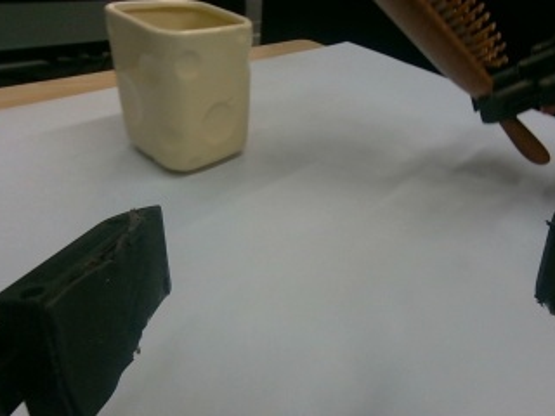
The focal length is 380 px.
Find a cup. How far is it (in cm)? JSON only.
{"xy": [181, 40], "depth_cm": 23.7}
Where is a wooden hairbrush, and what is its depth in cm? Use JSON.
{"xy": [448, 26], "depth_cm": 25.3}
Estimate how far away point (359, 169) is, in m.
0.353
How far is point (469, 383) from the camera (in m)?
0.200
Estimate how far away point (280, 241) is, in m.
0.262
